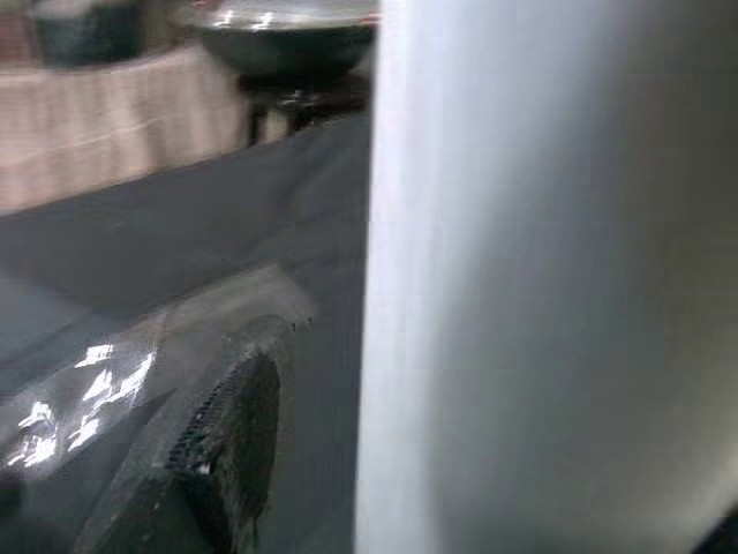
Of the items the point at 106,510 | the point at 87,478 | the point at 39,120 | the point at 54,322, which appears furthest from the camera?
the point at 39,120

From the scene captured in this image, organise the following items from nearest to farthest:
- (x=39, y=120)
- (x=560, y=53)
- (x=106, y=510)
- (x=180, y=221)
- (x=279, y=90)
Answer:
(x=560, y=53), (x=106, y=510), (x=180, y=221), (x=39, y=120), (x=279, y=90)

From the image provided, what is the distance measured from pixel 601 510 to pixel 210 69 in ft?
3.041

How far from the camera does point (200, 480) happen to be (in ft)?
0.207

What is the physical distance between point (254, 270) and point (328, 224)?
0.080m

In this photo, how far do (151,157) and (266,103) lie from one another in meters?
0.222

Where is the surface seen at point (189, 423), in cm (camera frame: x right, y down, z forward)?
(-2.5, 2.1, 6.5)

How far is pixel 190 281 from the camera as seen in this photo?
0.304 m

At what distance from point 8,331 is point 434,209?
1.009 feet

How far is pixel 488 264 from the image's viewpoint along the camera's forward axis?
4.1cm

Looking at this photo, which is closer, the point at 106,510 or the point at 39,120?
the point at 106,510

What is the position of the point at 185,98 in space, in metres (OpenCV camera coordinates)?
(-0.323, -0.304, 0.814)

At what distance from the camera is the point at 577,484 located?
0.147 ft

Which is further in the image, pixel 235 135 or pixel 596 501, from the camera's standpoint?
pixel 235 135

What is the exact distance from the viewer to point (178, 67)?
0.786m

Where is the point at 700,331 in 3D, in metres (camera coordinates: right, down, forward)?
(0.027, 0.005, 0.038)

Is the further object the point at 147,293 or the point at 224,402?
the point at 147,293

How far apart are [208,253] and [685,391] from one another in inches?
12.71

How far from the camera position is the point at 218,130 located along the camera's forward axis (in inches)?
35.11

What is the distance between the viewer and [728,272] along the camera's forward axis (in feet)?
0.118

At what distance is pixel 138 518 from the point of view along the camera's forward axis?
0.057m

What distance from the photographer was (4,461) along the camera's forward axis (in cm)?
19.9
